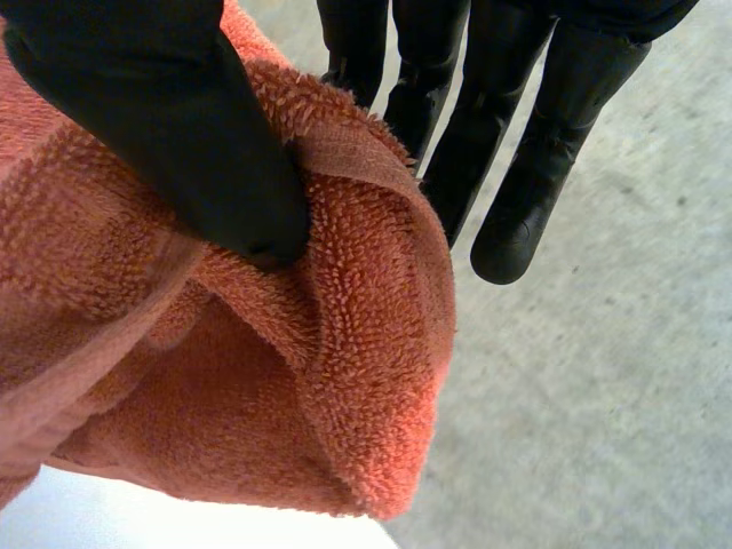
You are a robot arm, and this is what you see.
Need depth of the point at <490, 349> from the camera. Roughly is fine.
0.62 m
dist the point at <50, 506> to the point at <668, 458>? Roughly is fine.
0.65 m
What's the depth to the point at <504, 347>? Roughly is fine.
0.61 m
